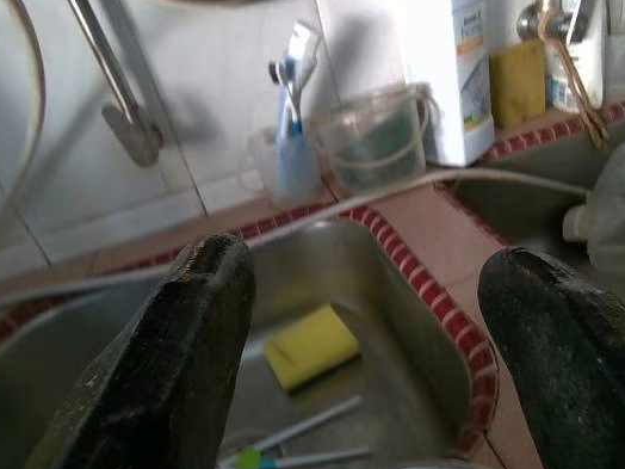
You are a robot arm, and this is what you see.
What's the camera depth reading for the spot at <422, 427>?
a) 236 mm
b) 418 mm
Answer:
b
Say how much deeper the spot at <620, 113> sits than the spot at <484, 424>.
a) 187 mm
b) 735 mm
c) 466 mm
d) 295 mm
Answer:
d
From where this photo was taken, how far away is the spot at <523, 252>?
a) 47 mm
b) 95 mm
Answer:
b
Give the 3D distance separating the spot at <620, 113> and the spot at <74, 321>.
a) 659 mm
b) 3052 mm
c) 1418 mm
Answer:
a
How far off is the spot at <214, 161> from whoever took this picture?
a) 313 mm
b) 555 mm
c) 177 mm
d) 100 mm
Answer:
b
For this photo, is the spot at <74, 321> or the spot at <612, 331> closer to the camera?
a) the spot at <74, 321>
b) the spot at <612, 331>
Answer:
b
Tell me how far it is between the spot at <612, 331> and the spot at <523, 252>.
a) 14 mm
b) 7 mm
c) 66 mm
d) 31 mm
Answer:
d
